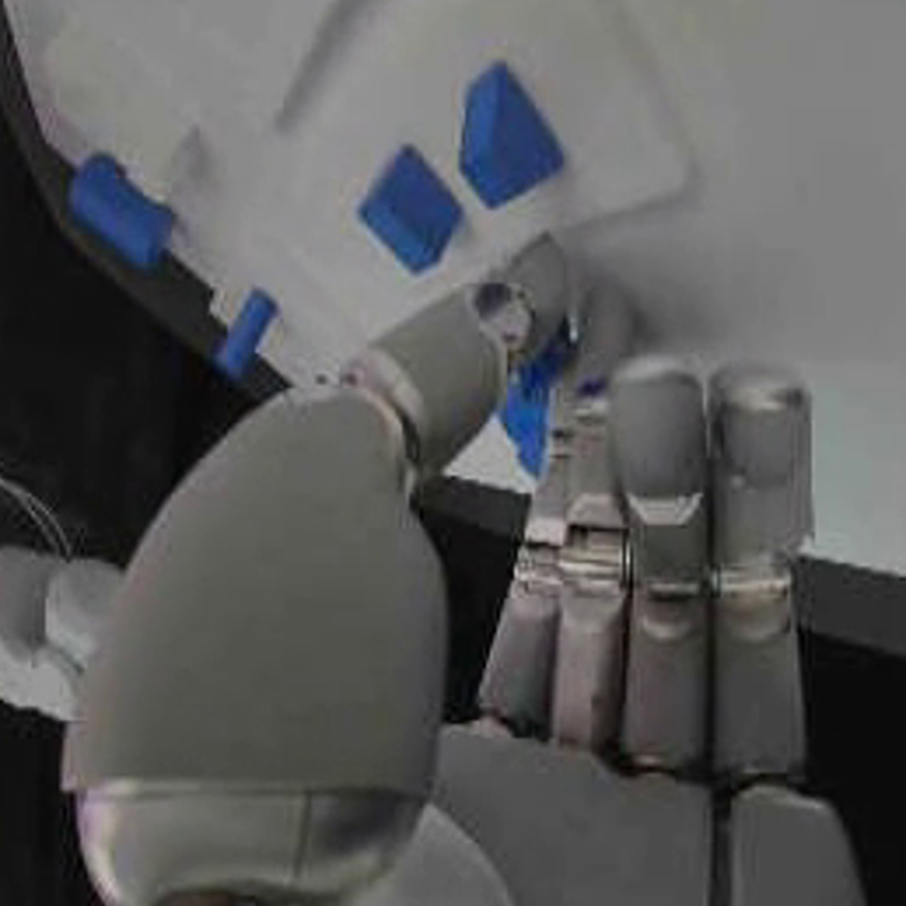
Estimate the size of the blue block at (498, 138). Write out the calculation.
True span ≈ 1.9 cm
Opposite edges: (469, 94), (531, 187)
Span in the image = √((531 − 469)² + (187 − 94)²) = 112 px
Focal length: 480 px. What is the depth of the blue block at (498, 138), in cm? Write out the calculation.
Distance from the camera = focal length × true span / span in the image = 480 × 1.9 / 112 = 8.1 cm
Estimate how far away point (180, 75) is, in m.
0.14
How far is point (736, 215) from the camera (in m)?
0.09
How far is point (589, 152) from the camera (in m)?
0.09
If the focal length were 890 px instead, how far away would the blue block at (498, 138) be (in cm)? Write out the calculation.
Distance from the camera = focal length × true span / span in the image = 890 × 1.9 / 112 = 15.1 cm
